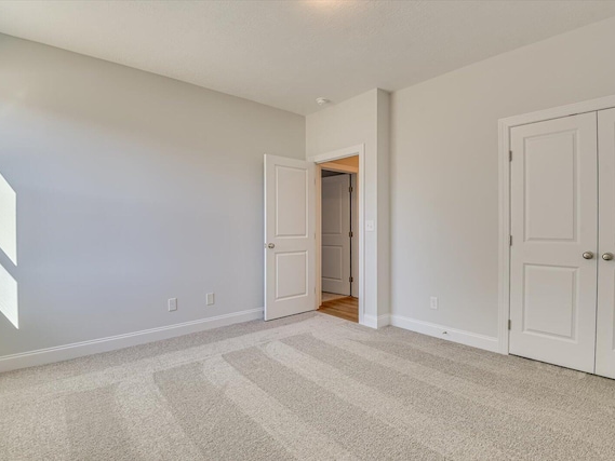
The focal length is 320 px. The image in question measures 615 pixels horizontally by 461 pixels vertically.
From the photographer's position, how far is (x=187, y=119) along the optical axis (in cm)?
346

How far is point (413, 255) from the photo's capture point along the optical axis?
3.60 metres

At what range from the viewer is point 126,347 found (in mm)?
3048

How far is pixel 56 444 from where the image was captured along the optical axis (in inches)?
65.9

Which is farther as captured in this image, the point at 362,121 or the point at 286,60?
the point at 362,121

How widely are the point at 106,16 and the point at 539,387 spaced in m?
4.11

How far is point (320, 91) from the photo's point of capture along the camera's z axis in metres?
3.70

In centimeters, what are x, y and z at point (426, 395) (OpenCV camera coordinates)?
(80, 111, 219)

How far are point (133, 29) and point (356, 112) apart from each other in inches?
94.7

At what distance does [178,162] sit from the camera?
11.1 feet

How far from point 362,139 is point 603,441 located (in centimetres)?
315

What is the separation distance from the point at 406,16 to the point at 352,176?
125 inches

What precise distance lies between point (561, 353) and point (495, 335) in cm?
47

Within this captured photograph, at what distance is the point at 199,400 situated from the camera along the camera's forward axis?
2.12 m

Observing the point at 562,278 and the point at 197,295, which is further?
the point at 197,295

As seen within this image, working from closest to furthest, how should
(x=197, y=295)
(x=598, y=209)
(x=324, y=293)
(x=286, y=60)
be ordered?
(x=598, y=209) < (x=286, y=60) < (x=197, y=295) < (x=324, y=293)

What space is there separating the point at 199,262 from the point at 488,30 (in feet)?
11.1

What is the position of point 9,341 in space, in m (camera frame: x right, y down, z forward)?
(-2.40, 0.89, 2.52)

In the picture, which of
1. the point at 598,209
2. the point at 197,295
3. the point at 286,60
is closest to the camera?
the point at 598,209

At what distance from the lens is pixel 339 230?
5636mm

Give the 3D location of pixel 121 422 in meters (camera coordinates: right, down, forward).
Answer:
(-1.10, 1.13, 1.87)

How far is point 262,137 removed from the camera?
13.5 feet
